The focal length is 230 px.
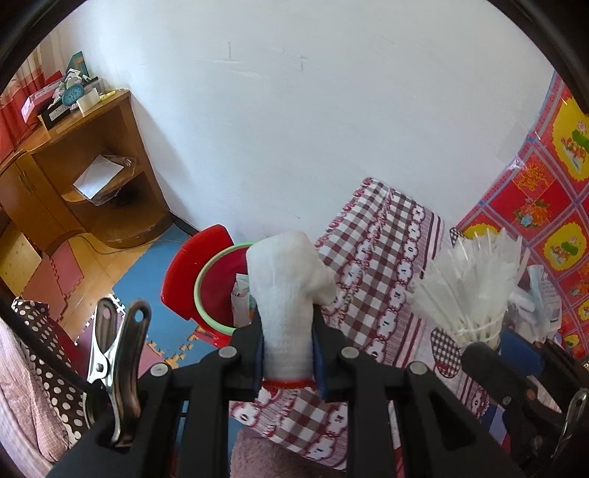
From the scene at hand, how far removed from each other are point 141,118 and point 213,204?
1.472 ft

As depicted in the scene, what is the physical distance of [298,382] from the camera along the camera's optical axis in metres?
0.09

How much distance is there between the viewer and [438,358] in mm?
213

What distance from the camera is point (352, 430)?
0.162ft

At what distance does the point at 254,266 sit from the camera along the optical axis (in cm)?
11.9

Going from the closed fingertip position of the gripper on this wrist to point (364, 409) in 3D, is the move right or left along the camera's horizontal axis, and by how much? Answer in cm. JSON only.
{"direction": "right", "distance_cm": 2.5}

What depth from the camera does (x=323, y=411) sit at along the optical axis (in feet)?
0.59

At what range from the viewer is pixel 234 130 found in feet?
1.49

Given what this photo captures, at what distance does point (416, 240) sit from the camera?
30.3 cm

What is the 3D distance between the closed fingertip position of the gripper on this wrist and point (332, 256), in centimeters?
15.7

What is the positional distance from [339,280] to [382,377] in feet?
0.64

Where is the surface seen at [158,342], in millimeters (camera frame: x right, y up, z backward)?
(-583, -422, -857)

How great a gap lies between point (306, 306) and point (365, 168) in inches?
13.20

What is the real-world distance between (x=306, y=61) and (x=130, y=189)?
1309 mm

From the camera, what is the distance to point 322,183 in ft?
1.46

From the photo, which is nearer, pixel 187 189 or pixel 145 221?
pixel 187 189

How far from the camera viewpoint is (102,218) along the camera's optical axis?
40.60 inches

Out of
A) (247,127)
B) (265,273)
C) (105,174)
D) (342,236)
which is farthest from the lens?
(105,174)

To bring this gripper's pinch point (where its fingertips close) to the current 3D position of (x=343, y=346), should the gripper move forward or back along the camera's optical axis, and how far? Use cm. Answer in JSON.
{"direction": "back", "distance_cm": 4.3}

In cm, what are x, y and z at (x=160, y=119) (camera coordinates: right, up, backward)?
(-39.6, 41.7, -54.8)

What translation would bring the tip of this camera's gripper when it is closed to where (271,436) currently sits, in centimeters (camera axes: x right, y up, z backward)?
(-1.3, -14.5, -3.4)

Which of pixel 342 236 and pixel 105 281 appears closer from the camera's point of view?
pixel 342 236

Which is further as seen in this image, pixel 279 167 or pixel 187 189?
pixel 187 189

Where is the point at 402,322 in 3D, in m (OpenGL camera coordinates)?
(0.141, -0.086, -0.236)

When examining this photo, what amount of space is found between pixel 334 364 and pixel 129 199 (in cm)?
144.6

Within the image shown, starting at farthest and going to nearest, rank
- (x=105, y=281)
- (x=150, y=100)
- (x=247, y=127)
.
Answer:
(x=105, y=281) → (x=150, y=100) → (x=247, y=127)

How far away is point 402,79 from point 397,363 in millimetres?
366
